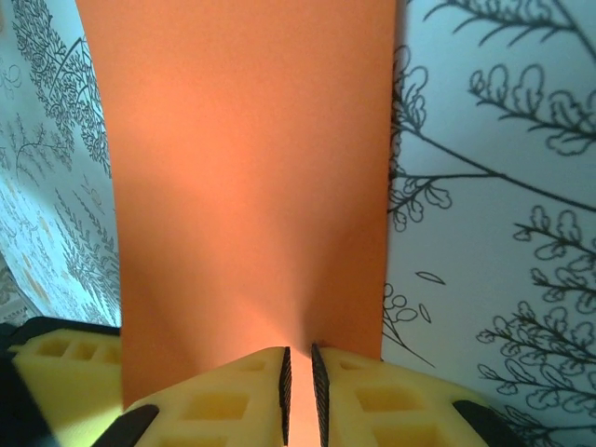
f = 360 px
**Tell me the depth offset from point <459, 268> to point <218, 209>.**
The distance from the camera to point <218, 209> exceeds that to point <459, 268> by 36 mm.

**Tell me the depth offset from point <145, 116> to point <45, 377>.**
The distance from the camera to point <45, 377> exceeds that to point <145, 116> by 35 mm.

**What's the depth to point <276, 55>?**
The camera's distance to point <276, 55> comes out to 63 mm.

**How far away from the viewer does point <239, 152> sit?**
From the viewpoint of this photo, point <239, 152> is 80 mm away.

